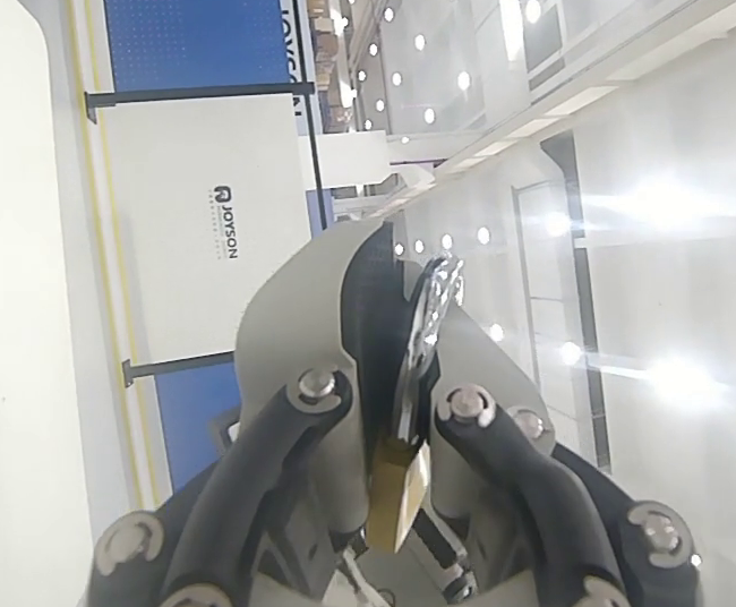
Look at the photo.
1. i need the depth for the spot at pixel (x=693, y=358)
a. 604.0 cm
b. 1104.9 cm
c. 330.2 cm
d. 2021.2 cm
a
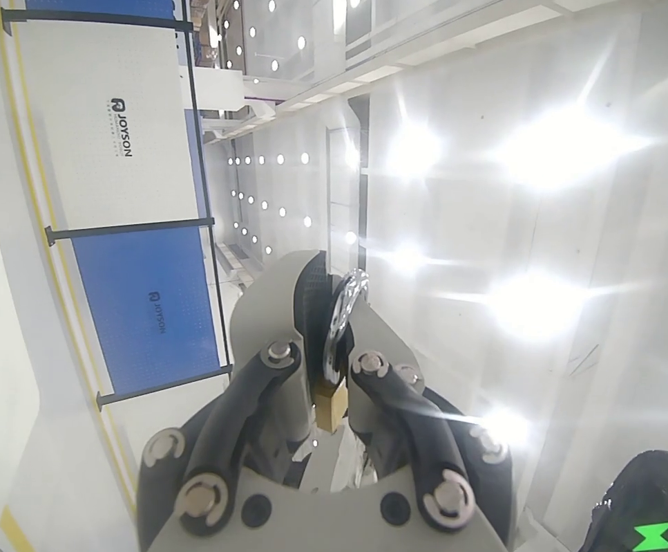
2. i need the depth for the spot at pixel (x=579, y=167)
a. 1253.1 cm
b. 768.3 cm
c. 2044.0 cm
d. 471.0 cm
d
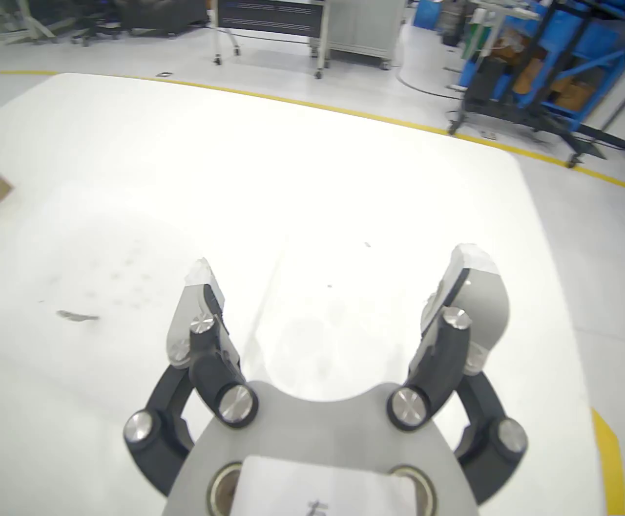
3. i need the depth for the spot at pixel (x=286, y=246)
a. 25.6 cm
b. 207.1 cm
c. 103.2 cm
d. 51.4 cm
a
